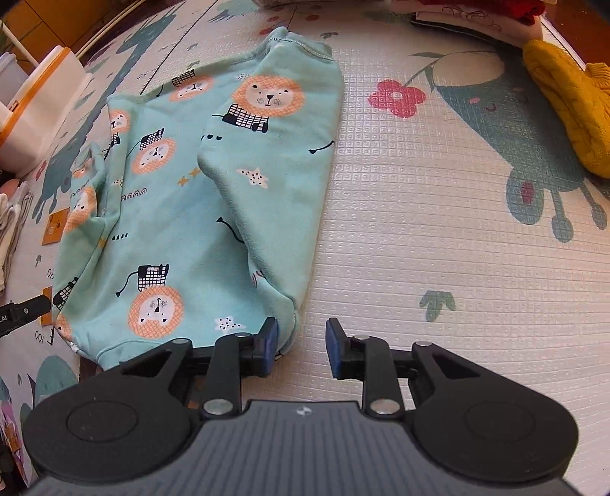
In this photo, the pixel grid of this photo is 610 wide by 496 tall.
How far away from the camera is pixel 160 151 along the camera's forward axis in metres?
0.292

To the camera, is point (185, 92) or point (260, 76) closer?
point (260, 76)

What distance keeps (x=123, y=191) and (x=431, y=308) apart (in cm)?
34.2

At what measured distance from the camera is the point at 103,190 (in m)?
0.286

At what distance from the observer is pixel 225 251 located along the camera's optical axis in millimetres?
222

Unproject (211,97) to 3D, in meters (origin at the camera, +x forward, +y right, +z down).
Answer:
(0.302, -0.113, -0.200)

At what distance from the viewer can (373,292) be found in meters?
0.193

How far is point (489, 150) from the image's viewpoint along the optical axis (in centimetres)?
20.1

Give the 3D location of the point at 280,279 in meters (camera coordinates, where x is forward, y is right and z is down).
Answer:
(0.164, -0.013, 0.013)

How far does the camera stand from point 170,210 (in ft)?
0.838

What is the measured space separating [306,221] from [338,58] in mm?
231

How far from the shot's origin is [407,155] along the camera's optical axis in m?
0.219

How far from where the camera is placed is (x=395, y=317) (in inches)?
7.22

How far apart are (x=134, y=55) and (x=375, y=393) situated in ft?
2.758

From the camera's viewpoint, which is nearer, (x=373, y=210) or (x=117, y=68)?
(x=373, y=210)

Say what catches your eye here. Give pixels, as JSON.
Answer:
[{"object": "yellow knit", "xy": [568, 99]}]

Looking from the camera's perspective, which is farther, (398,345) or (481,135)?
(481,135)

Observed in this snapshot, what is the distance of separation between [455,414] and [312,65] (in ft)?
0.995
